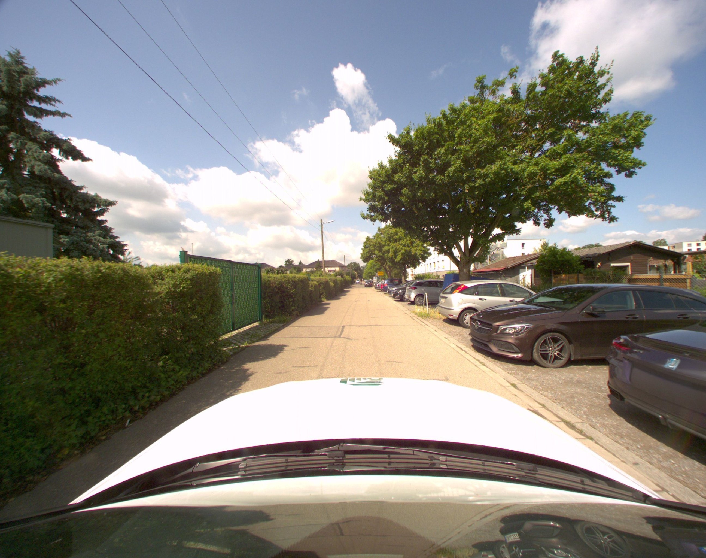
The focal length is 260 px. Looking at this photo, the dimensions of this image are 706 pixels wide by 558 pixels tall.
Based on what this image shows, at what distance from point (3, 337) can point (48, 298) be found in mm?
375

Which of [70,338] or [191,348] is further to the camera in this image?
[191,348]

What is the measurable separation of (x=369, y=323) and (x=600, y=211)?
8.50m

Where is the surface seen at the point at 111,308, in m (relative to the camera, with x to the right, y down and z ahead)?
(-2.66, 0.33, 2.86)

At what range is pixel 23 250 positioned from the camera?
16.6 ft

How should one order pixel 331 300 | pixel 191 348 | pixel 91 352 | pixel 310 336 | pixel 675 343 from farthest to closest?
pixel 331 300
pixel 310 336
pixel 191 348
pixel 91 352
pixel 675 343

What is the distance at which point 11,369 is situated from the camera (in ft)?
6.65

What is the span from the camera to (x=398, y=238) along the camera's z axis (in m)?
24.4

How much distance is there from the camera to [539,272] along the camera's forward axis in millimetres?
14404

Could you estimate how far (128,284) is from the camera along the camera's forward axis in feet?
10.5

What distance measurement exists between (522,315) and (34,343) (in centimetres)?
633

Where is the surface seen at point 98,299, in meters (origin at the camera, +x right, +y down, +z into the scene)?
(-2.74, 0.22, 2.79)

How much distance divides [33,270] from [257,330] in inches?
239

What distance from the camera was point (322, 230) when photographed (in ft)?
86.2

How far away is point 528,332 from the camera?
4.55m

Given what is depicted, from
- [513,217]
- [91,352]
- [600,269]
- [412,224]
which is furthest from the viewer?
[600,269]

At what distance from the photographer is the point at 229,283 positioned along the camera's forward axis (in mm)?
7498

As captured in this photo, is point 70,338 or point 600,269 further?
point 600,269

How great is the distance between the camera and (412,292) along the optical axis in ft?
50.1

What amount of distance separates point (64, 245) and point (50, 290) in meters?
5.60

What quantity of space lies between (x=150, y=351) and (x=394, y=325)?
21.9ft

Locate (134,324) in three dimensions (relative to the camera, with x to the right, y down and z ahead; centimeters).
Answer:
(-272, 57, 321)

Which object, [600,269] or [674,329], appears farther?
[600,269]
